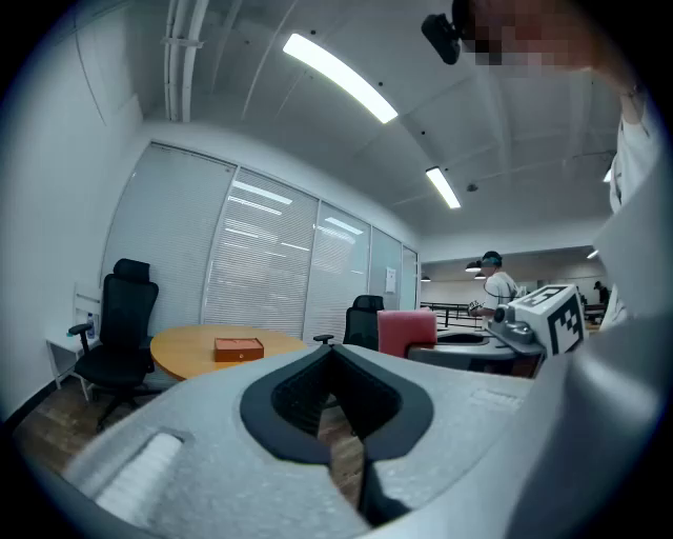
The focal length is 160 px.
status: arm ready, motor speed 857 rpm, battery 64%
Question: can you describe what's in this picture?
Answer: it's a fisheye view from a gripper in a bright office-like room, with a round table, black chairs, windows with blinds and people on the right.

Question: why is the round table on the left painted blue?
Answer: it isn't blue, it's a light wood colour

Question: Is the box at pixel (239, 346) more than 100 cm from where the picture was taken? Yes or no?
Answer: No.

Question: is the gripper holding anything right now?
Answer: no, there's nothing between its black jaws.

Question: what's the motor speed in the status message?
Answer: 857 rpm

